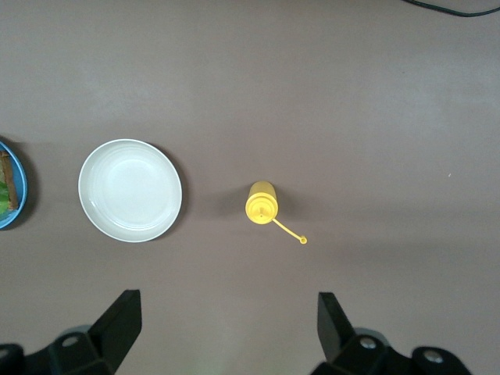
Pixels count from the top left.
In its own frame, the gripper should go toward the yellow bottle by 2.7 cm right and 0.1 cm up.
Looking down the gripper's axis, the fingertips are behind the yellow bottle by 27.6 cm.
